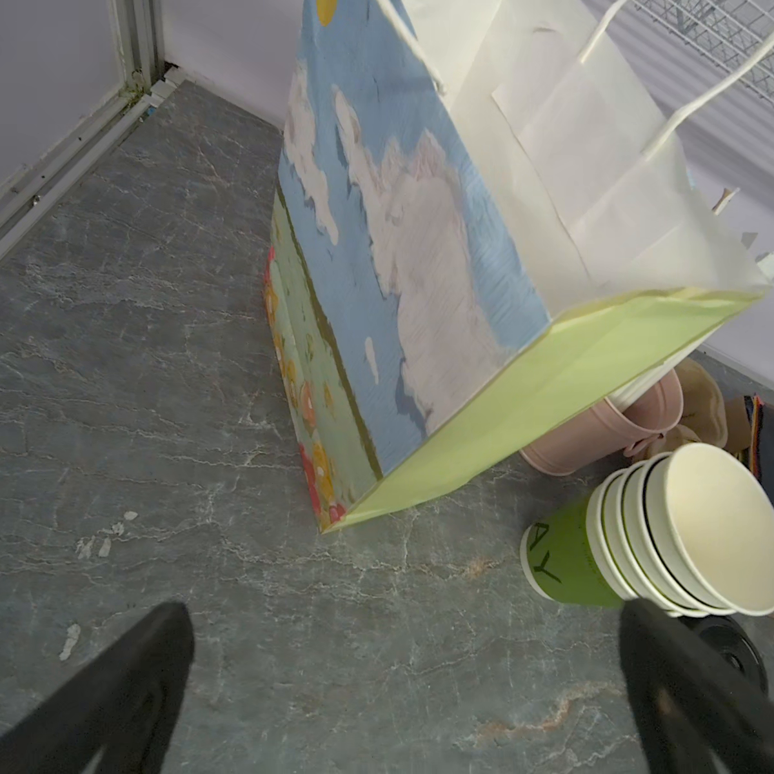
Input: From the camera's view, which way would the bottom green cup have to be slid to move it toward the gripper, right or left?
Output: Left.
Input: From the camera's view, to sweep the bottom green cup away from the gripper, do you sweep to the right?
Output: Yes.
